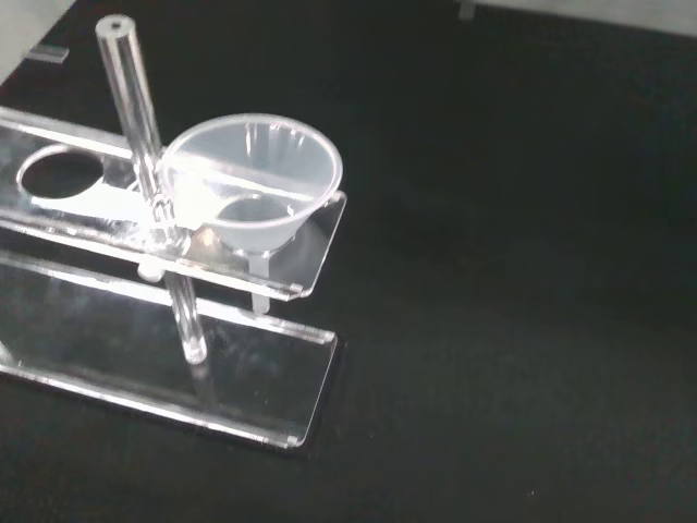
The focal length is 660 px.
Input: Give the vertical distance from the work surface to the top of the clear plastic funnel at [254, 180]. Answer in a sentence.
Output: Its top is 21.7 centimetres up.
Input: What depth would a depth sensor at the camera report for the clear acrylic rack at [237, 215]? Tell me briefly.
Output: Looks like 35.9 centimetres.
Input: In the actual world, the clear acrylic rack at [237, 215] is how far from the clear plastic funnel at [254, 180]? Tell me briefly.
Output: About 2.2 centimetres apart.
